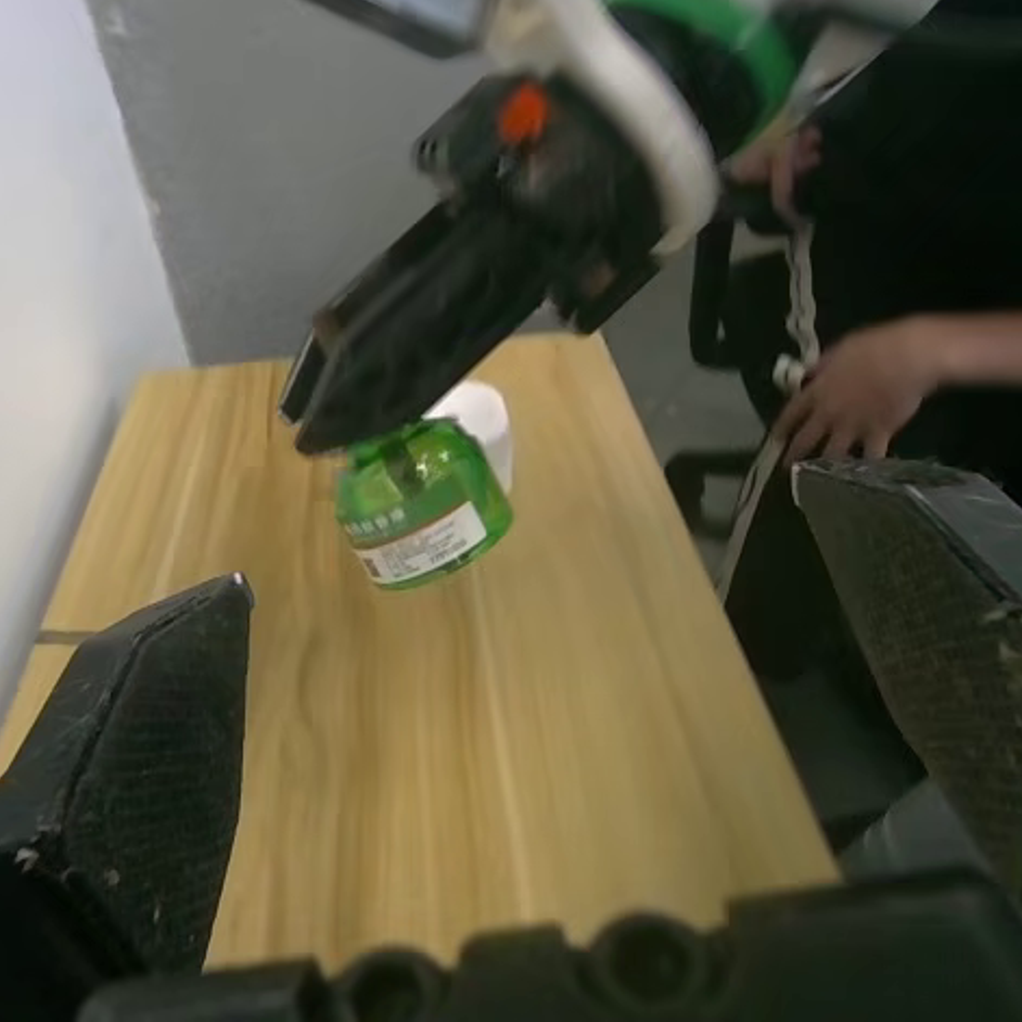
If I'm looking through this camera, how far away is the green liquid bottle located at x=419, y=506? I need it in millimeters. 218
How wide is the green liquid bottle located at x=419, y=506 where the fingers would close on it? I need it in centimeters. 4.1
